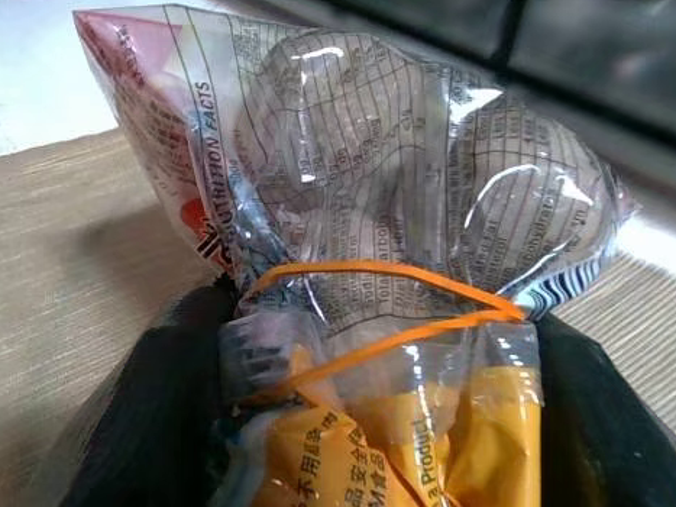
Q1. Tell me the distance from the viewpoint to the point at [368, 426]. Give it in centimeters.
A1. 6.6cm.

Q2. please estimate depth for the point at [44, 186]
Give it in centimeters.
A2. 17.5cm.

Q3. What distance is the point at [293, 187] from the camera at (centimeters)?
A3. 8.9cm.

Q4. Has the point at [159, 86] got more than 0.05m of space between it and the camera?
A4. Yes.

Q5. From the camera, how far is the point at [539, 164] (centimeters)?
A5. 8.8cm.

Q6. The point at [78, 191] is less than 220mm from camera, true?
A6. Yes.

